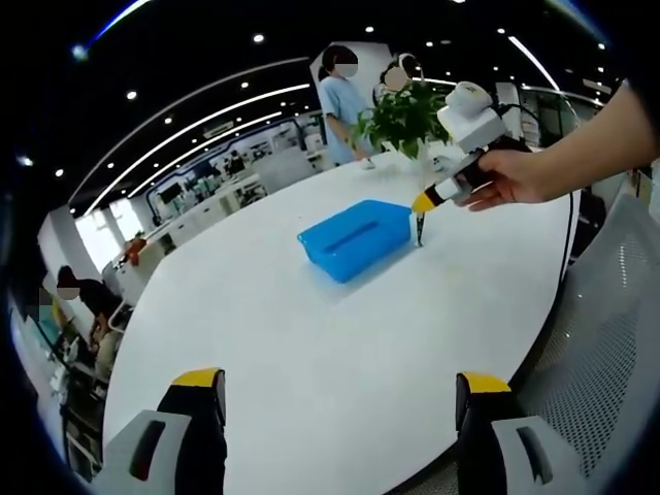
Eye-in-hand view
what is the distance from camera to the spot at [234, 124] minus the distance to the spot at [508, 336]
Options: 725.5 centimetres | 368.4 centimetres | 95.0 centimetres | 187.1 centimetres
-> 368.4 centimetres
How much deeper does the spot at [330, 195] sit in the image than the spot at [438, 427]?
Options: 56.6 centimetres | 33.6 centimetres | 95.3 centimetres
-> 56.6 centimetres
depth from camera for the spot at [426, 100]
Options: 89.8 centimetres | 51.8 centimetres | 155.6 centimetres | 269.8 centimetres
-> 51.8 centimetres
Is it the spot at [270, 93] or the spot at [356, 166] that's farther from the camera?
Options: the spot at [270, 93] | the spot at [356, 166]
-> the spot at [270, 93]
